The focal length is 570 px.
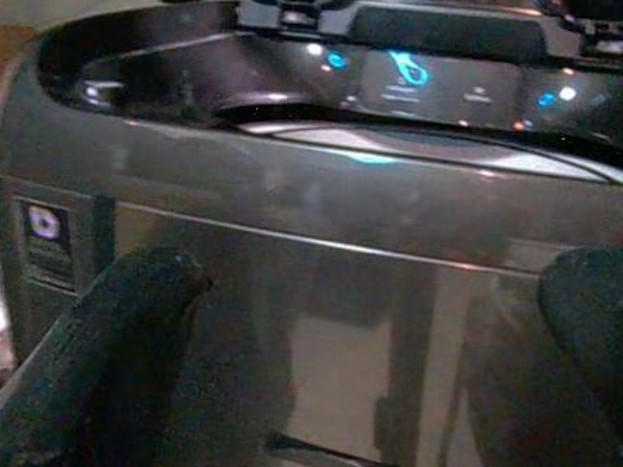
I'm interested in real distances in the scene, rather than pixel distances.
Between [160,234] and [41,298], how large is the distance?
118 millimetres

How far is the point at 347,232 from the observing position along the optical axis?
0.290 metres

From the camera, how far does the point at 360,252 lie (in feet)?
0.956

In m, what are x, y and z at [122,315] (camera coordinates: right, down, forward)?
(-0.025, 0.011, 0.076)

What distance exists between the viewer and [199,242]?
319 mm

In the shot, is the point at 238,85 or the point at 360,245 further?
the point at 238,85

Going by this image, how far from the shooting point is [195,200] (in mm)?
313

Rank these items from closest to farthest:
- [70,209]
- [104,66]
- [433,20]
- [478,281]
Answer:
1. [478,281]
2. [70,209]
3. [104,66]
4. [433,20]

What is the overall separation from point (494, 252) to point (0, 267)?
32.0cm

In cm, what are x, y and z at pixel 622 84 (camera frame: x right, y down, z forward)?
(32.2, -15.4, 57.4)

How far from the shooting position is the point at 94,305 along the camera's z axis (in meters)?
0.077

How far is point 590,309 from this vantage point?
8.6 cm

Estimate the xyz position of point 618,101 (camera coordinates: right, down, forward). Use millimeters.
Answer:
(320, -138, 578)

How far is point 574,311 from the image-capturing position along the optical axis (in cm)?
9.1

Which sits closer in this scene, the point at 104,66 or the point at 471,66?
the point at 104,66

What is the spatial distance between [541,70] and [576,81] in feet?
0.125

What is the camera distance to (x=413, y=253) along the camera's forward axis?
0.284m

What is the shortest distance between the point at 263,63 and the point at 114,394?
62.8 centimetres

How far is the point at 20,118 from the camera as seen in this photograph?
34.7 cm

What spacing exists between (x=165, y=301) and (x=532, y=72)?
23.89 inches

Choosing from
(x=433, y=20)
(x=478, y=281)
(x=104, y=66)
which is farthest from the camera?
(x=433, y=20)

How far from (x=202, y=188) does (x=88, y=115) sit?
0.263 ft
